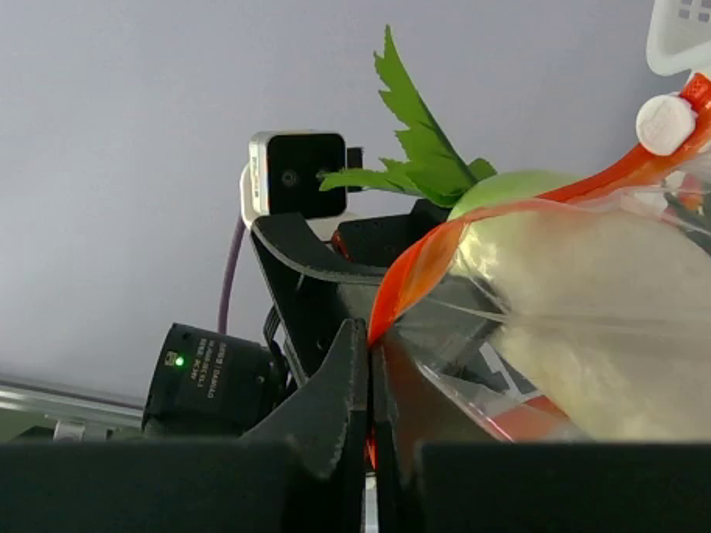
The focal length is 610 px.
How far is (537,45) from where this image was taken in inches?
23.37

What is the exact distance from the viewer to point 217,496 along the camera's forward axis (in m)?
0.033

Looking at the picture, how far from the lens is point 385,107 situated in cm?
63.0

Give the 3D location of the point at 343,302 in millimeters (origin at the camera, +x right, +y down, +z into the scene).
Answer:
(-4, 13, 222)

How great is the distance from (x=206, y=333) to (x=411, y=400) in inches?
9.09

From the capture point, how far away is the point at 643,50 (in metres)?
0.593

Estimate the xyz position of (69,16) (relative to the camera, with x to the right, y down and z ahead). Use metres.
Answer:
(-0.280, -0.246, 0.597)

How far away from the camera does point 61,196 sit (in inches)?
27.17

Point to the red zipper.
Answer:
(417, 261)

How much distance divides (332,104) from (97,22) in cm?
24.3

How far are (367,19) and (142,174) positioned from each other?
11.65 inches

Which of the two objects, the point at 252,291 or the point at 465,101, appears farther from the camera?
the point at 252,291

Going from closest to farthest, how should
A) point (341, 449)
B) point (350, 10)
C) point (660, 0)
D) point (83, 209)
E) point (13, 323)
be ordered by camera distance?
point (341, 449)
point (660, 0)
point (350, 10)
point (83, 209)
point (13, 323)

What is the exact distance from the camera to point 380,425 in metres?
0.085

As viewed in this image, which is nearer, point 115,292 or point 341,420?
point 341,420

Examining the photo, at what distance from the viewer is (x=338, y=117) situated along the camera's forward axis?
2.086 ft

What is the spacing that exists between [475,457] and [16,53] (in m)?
0.715

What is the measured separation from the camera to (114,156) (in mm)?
665
